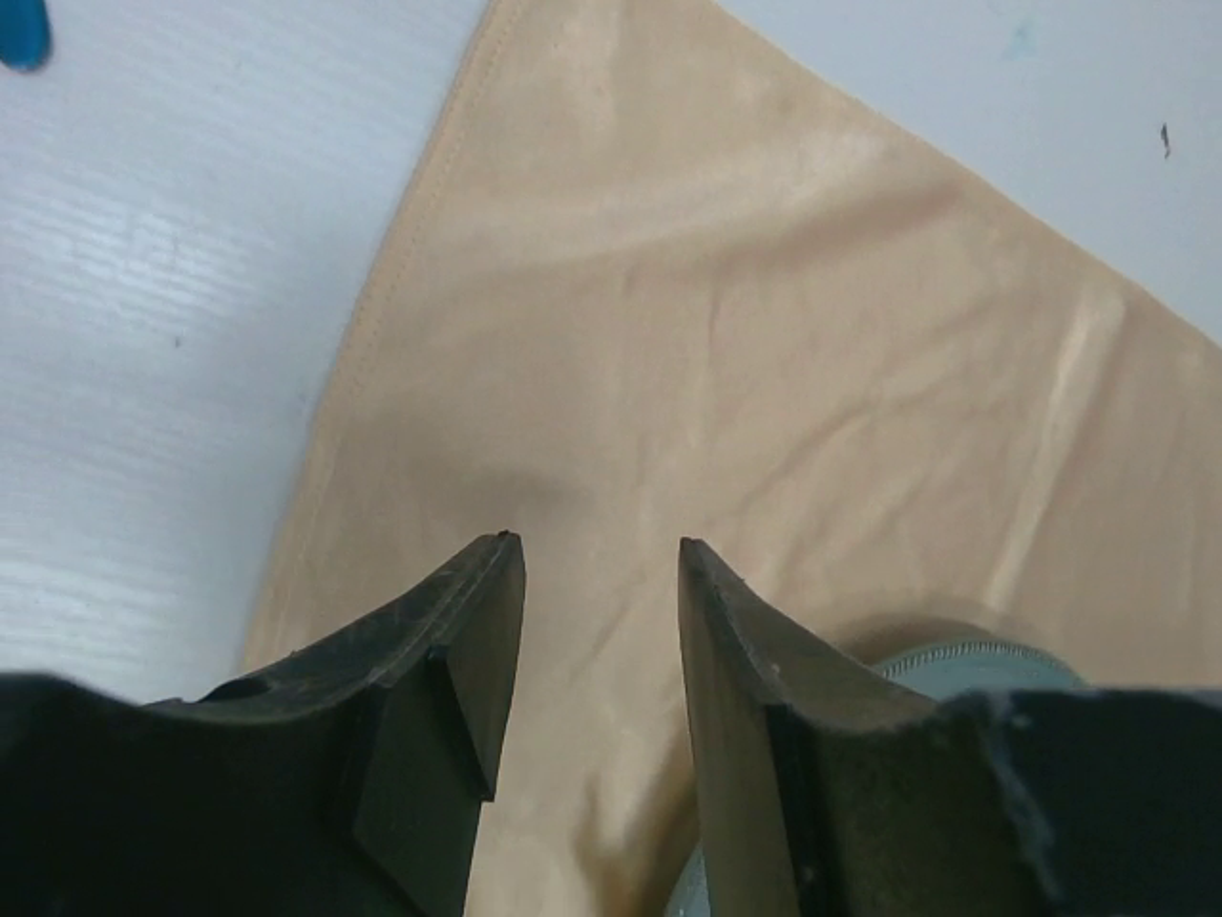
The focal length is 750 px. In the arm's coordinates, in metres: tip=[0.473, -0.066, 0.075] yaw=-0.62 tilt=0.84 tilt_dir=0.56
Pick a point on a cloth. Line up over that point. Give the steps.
Cloth: at (680, 297)
Spot straight below the gripper: (517, 497)
Offset right in the picture ≈ 0.049 m
Offset up in the picture ≈ 0.056 m
Picture right, in the arm's axes = (cos(yaw), sin(yaw)) = (cos(-0.62), sin(-0.62)) = (0.814, -0.581)
Picture up, in the arm's axes = (-sin(yaw), cos(yaw)) = (0.581, 0.814)
Move = offset right × picture right + offset up × picture up = 0.049 × (0.814, -0.581) + 0.056 × (0.581, 0.814) = (0.072, 0.017) m
New position = tip + move = (0.473, -0.066) + (0.072, 0.017) = (0.545, -0.049) m
Distance to move = √(0.072² + 0.017²) = 0.074 m
Lined up already (within 0.02 m)? 0.074 ≥ 0.02, so no
